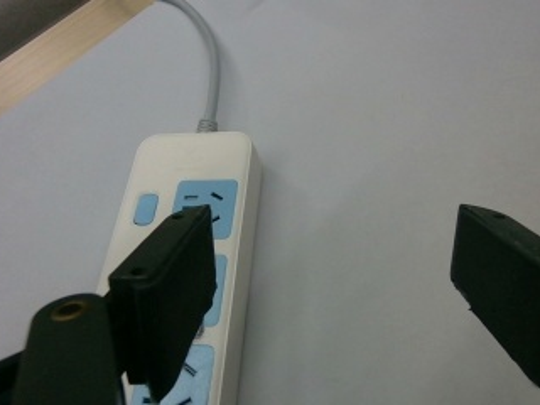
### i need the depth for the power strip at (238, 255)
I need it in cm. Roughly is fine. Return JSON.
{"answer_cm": 18}

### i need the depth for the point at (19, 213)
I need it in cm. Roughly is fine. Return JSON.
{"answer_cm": 26}

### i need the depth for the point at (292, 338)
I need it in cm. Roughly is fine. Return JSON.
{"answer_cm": 19}

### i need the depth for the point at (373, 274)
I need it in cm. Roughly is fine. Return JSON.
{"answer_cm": 19}

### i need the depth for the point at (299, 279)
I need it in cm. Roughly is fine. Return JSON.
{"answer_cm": 20}

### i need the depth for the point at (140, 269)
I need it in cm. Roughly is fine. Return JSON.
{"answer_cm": 7}

